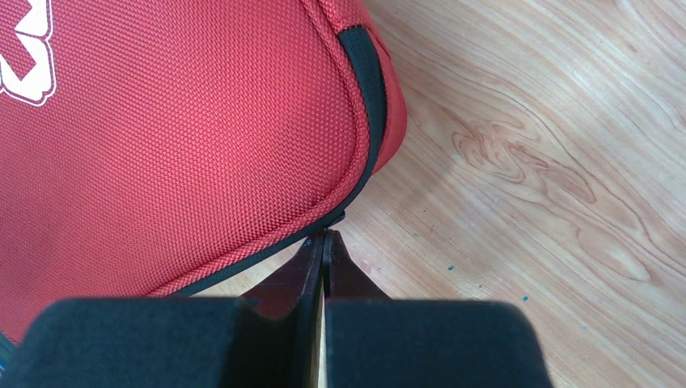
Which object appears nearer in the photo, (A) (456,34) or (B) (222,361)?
(B) (222,361)

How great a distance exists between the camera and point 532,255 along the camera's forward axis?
0.199 meters

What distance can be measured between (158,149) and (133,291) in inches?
2.50

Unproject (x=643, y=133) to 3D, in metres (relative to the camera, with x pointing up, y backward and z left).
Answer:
(0.030, -0.174, -0.154)

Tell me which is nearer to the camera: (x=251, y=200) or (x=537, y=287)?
(x=251, y=200)

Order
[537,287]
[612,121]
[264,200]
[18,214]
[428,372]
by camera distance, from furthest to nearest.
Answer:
[537,287]
[612,121]
[18,214]
[264,200]
[428,372]

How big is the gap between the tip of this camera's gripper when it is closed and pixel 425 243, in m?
0.087

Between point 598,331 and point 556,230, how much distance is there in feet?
0.210

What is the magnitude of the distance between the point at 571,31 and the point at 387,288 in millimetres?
174

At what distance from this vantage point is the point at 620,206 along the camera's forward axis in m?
0.183

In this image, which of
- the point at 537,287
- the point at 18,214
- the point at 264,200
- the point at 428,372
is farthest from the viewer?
the point at 537,287

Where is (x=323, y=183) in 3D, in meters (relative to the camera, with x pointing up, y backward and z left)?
(0.003, -0.119, 0.006)

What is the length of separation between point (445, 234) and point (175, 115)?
0.518 feet

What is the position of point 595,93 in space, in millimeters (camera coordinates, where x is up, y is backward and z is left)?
(51, -176, -131)

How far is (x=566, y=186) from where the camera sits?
18.8cm

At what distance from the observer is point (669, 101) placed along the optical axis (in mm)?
169

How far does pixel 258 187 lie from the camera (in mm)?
124

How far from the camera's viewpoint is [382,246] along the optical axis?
22.0cm

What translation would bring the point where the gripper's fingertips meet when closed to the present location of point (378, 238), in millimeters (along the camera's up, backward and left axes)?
(-10, -71, -31)

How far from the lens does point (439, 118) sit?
0.197m

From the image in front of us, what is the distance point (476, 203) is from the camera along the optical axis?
201mm

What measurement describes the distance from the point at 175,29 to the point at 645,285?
0.841 feet

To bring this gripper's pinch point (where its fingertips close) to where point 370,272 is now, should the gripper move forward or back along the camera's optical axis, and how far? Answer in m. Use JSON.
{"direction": "forward", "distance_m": 0.076}

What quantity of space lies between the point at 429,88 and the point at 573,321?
15.8 cm

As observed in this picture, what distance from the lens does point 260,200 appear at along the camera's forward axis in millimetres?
124

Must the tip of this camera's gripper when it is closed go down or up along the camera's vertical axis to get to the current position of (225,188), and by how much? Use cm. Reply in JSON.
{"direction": "up", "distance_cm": 2.1}

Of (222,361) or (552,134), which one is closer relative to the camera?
(222,361)
